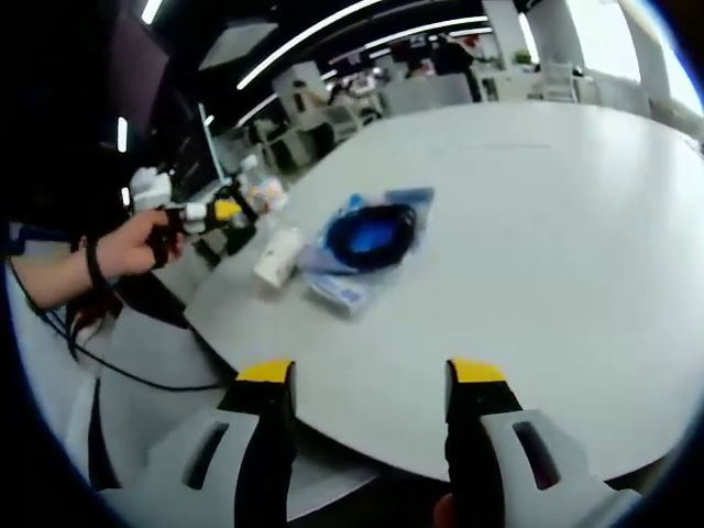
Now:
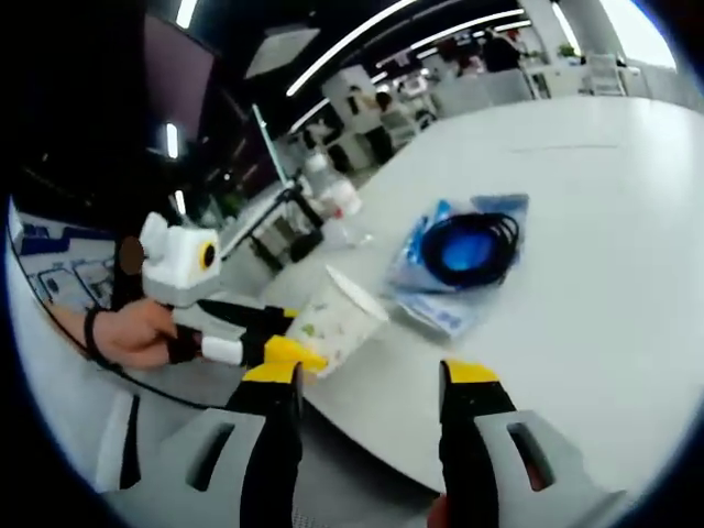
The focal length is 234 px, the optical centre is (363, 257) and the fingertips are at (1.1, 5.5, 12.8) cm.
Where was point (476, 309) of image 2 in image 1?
[374, 288]
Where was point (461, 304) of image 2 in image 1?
[361, 283]
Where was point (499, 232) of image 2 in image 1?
[401, 221]
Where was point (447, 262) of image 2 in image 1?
[352, 247]
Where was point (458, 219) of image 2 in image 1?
[366, 210]
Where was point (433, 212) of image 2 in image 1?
[347, 205]
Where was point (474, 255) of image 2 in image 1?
[376, 242]
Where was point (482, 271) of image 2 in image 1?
[382, 255]
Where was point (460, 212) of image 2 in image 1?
[369, 205]
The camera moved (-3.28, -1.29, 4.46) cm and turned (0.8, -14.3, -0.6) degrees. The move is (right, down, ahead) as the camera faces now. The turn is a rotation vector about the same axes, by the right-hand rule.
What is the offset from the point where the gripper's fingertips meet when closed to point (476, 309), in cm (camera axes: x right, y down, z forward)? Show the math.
In image 1: (374, 288)
Lens distortion: too large to triangulate
Estimated depth ≈ 19.9 cm
Right of the camera ≈ 10.7 cm
Down from the camera ≈ 4.9 cm
Offset = (right, down, depth) − fingertips = (10.7, 4.9, 19.9) − (1.1, 5.5, 12.8) = (9.6, -0.6, 7.1) cm
Between the fingers? no
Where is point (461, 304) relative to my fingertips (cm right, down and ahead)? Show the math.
In image 1: (361, 283)
Lens distortion: too large to triangulate
Estimated depth ≈ 21.5 cm
Right of the camera ≈ 9.7 cm
Down from the camera ≈ 4.6 cm
Offset = (right, down, depth) − fingertips = (9.7, 4.6, 21.5) − (1.1, 5.5, 12.8) = (8.6, -0.9, 8.7) cm
Between the fingers? no
